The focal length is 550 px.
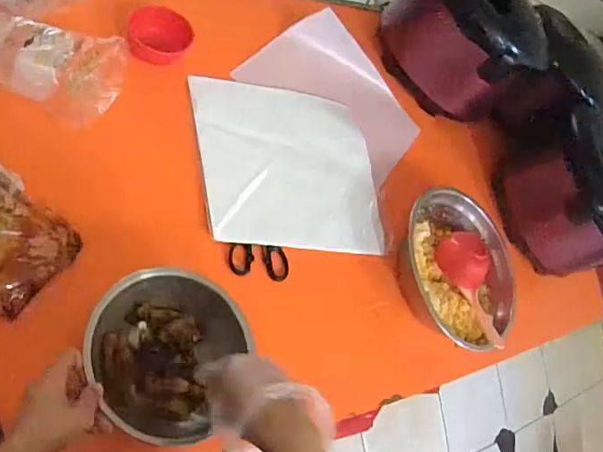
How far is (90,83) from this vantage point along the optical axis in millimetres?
569

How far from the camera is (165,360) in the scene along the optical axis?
553 millimetres

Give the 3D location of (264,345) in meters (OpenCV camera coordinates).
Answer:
(-0.043, 0.141, 0.642)

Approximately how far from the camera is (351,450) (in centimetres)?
157.3

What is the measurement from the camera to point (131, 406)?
1.675ft

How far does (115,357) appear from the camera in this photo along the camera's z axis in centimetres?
51.4

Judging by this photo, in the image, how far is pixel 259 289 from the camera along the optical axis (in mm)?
667

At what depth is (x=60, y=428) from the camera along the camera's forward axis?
378mm

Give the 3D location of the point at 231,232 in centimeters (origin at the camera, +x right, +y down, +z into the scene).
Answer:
(-8.3, 0.8, 64.8)

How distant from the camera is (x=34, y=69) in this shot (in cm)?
54.7

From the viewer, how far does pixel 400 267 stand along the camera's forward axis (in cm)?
80.3
